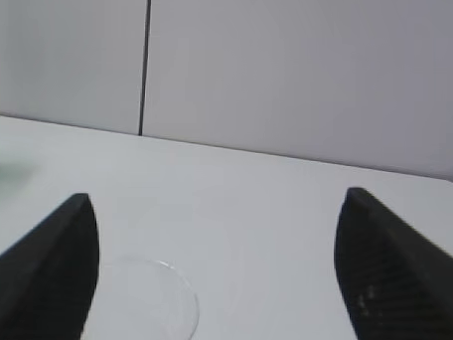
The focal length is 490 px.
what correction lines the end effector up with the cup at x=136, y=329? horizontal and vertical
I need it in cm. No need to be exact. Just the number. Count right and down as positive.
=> (-6, +20)
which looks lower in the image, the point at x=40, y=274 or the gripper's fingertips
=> the point at x=40, y=274
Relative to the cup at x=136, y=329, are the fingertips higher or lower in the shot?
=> higher
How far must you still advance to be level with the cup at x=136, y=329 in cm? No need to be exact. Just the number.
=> 16
